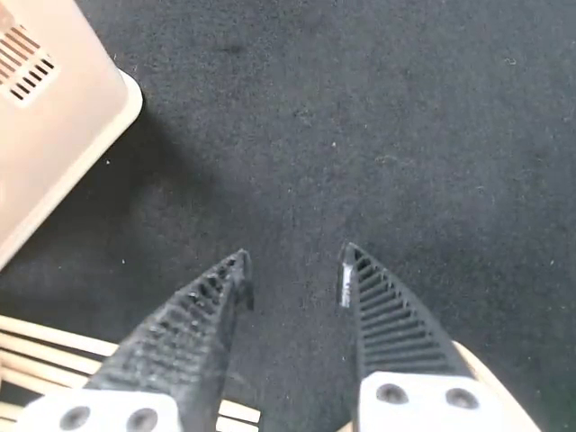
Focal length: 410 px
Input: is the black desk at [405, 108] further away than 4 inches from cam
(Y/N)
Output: Y.
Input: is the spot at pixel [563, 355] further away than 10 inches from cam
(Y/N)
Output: N.
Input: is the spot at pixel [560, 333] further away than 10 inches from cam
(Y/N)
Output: N.
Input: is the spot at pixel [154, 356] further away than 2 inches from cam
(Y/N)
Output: Y.
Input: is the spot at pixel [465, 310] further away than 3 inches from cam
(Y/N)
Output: Y.
